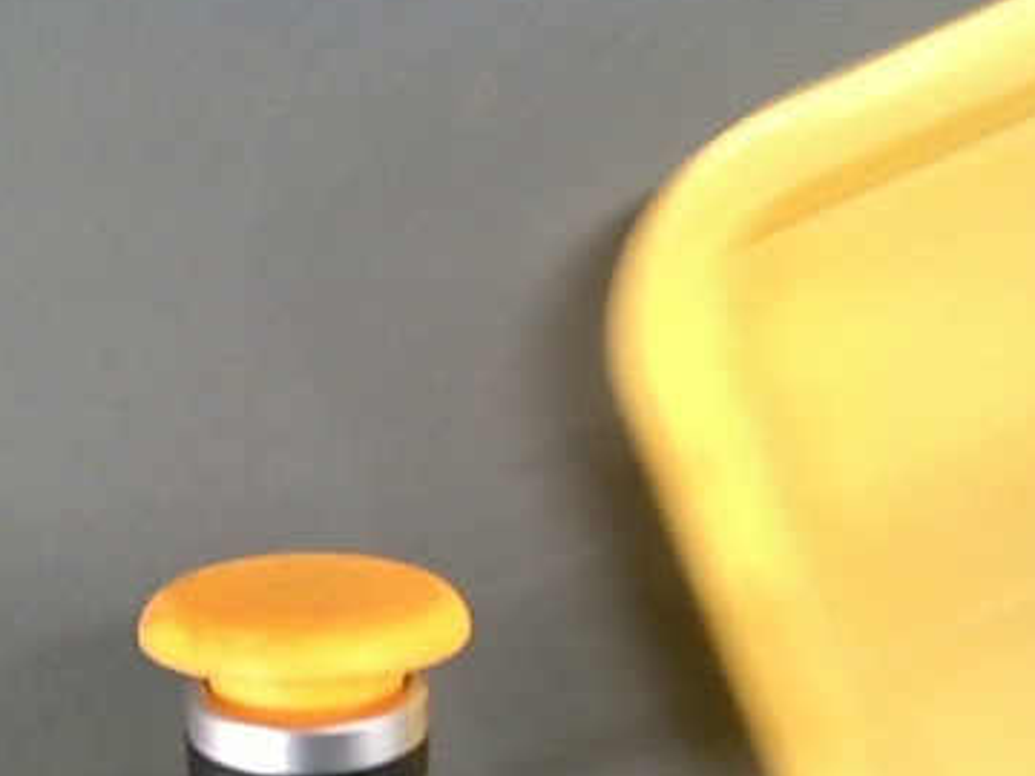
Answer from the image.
closer to camera (the yellow tray located at column 944, row 329 vs the yellow button located at column 311, row 633) = yellow button
the yellow button located at column 311, row 633 end-to-end length (millimetres) = 40
